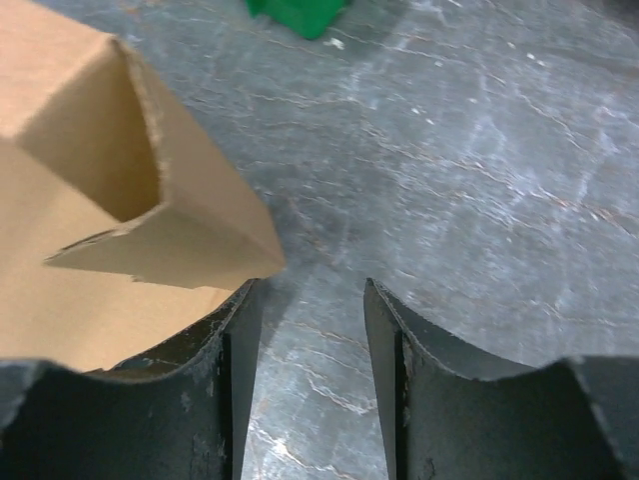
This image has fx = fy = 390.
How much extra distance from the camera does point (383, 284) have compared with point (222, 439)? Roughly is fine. By about 140 millimetres.
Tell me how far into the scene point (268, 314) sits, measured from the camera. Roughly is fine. That's 226 millimetres.
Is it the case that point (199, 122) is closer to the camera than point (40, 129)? no
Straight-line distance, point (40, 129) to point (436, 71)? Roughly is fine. Just about 211 millimetres.
